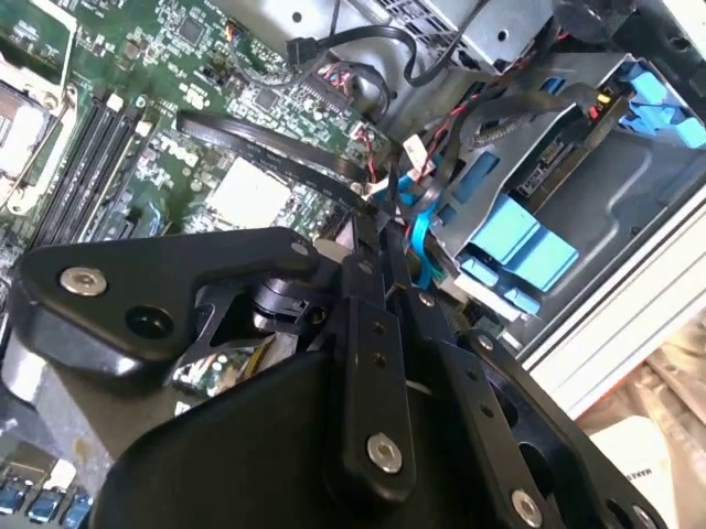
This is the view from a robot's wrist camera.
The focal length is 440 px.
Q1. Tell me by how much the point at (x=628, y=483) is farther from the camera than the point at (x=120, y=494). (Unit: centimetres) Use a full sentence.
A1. The point at (x=628, y=483) sits deeper in the scene than the point at (x=120, y=494), by 3.5 cm.

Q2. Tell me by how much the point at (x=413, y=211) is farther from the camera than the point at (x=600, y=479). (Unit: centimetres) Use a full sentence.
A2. The point at (x=413, y=211) sits deeper in the scene than the point at (x=600, y=479), by 15.7 cm.

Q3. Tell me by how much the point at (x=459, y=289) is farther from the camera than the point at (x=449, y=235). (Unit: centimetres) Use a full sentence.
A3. The point at (x=459, y=289) sits deeper in the scene than the point at (x=449, y=235), by 5.5 cm.

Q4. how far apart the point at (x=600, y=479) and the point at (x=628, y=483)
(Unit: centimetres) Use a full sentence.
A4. A string stretched from the point at (x=600, y=479) to the point at (x=628, y=483) would measure 0.9 cm.

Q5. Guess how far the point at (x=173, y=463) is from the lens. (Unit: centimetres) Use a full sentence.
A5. The point at (x=173, y=463) is at a depth of 5.6 cm.

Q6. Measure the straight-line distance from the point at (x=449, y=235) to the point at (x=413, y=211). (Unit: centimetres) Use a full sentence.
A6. Measured point to point, the point at (x=449, y=235) and the point at (x=413, y=211) are 2.8 cm apart.

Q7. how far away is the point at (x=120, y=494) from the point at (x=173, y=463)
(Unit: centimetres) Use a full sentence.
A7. The direct distance between the point at (x=173, y=463) and the point at (x=120, y=494) works out to 0.7 cm.

